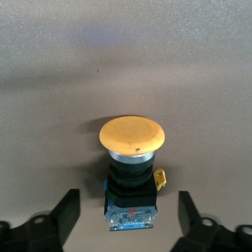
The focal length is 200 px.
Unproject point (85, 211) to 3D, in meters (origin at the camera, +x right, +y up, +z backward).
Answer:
(-0.034, -0.072, -0.173)

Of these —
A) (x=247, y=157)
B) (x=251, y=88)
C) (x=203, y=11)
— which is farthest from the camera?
(x=247, y=157)

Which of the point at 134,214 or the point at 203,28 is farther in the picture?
the point at 134,214

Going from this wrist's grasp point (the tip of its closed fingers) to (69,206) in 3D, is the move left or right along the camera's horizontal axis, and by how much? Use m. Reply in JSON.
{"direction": "left", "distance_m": 0.040}

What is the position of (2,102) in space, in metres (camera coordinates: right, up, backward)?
(-0.075, 0.014, -0.130)

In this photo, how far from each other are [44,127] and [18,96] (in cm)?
2.4

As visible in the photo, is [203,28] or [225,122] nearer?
[203,28]

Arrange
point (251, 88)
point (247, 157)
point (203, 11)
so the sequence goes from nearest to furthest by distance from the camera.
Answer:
point (203, 11) → point (251, 88) → point (247, 157)

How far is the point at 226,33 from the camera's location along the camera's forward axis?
0.381 ft

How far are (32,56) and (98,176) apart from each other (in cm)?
9.2

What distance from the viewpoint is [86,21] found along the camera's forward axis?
4.41 inches

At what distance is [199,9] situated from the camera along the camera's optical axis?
111mm

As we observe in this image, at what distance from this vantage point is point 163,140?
4.64 inches

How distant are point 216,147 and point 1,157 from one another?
6.10 inches

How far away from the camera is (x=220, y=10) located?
11.1 cm

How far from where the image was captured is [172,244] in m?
0.20

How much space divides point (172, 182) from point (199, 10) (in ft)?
0.41

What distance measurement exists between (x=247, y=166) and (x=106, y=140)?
0.403ft

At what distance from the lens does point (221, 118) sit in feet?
0.46

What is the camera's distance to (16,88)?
127mm

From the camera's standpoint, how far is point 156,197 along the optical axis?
13.2 cm

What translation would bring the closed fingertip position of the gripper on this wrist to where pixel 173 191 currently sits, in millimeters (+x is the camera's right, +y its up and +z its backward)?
(38, 9, -4)

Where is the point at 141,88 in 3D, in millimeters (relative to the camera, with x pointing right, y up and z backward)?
(10, 23, -129)

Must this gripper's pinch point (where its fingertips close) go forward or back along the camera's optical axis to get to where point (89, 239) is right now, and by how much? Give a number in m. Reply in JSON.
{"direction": "forward", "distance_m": 0.025}

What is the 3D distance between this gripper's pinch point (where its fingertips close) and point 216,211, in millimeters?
85

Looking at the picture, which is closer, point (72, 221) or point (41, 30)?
point (41, 30)
